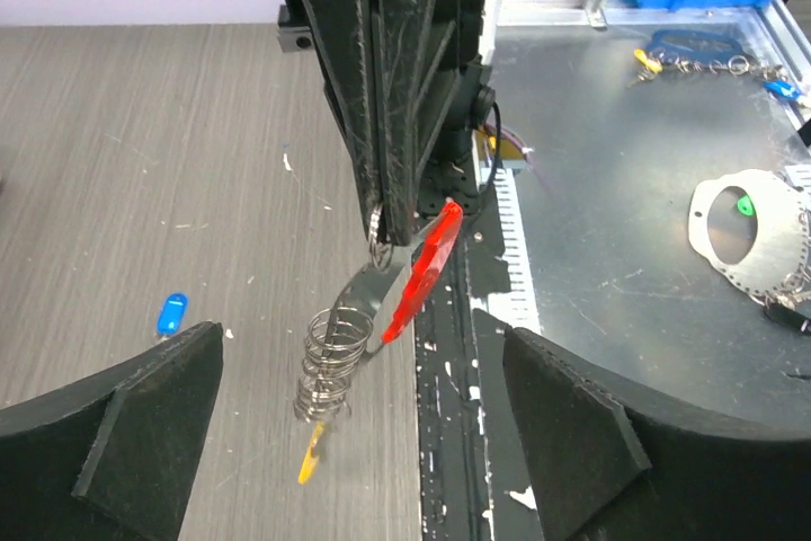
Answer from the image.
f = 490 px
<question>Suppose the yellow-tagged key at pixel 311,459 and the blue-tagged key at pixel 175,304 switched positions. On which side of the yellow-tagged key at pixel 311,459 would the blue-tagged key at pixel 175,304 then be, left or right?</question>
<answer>right</answer>
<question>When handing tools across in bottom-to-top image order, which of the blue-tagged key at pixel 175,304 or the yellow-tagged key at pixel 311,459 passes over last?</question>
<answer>the blue-tagged key</answer>
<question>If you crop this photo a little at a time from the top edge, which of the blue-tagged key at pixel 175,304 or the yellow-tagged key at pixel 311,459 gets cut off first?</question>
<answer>the blue-tagged key</answer>
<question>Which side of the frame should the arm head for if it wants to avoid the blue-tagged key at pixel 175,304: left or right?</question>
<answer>right</answer>
